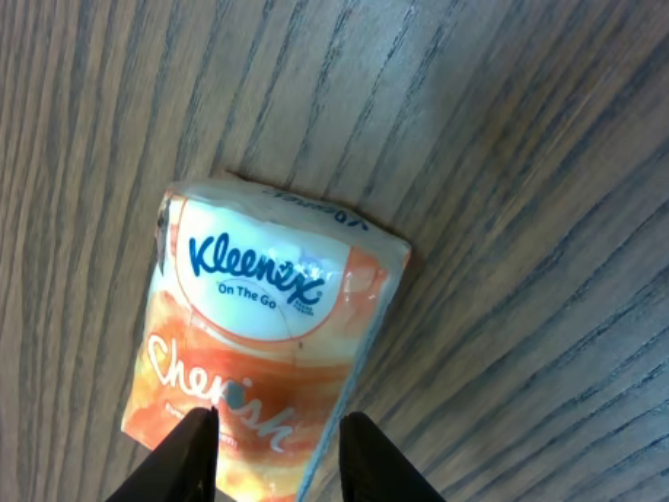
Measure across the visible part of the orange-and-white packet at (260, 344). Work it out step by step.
Physical size ≈ 4.9 cm
Edges: (149, 296), (352, 385)
Size in the image = √((352 - 149)² + (385 - 296)²) = 222 px
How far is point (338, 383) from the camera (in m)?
0.10
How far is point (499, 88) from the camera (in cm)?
9.3
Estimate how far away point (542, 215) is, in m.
0.10
